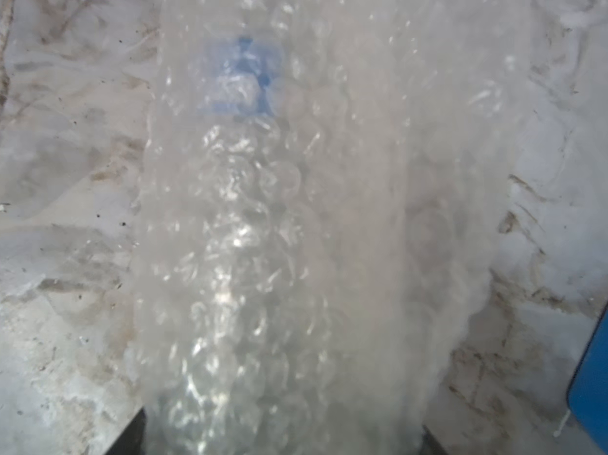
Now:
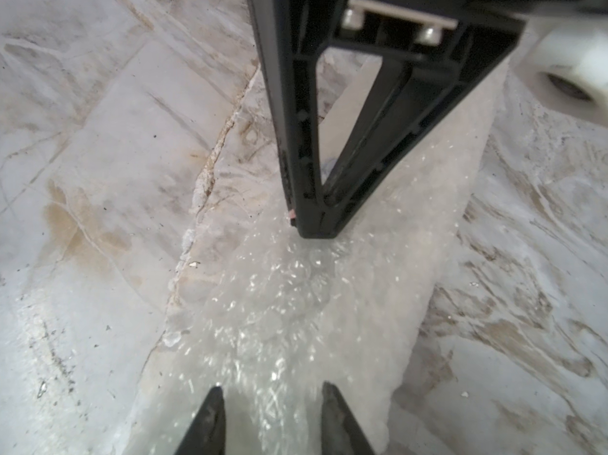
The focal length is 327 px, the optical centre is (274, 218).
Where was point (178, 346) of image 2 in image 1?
[0, 319]
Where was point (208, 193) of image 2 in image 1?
[3, 100]
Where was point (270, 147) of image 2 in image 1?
[90, 11]
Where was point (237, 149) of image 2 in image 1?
[37, 22]
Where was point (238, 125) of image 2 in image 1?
out of view
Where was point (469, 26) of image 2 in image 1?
moved
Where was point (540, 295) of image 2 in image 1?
[463, 151]
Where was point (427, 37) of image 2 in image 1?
out of view
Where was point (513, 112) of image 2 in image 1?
out of view
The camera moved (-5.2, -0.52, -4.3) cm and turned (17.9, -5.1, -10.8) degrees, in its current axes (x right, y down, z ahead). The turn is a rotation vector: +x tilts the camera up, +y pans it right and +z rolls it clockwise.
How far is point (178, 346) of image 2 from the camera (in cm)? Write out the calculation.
In image 1: (0, 319)
Lens distortion: small, but non-square pixels can throw off triangulation
Estimated depth ≈ 15.7 cm
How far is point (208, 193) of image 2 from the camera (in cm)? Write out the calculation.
In image 1: (3, 100)
Lens distortion: small, but non-square pixels can throw off triangulation
Estimated depth ≈ 19.4 cm
